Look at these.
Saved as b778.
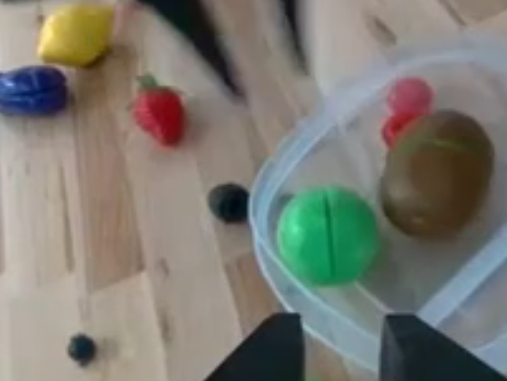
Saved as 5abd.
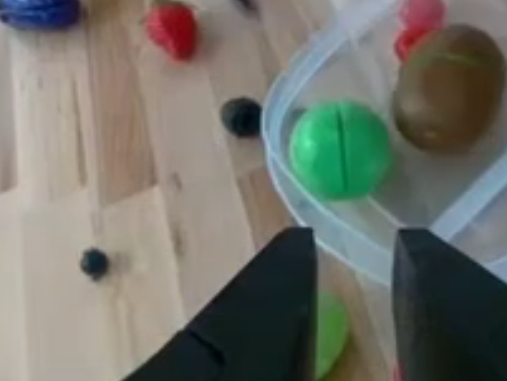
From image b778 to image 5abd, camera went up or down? Down
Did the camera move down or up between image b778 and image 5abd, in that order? Down
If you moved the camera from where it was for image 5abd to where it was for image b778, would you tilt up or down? Up
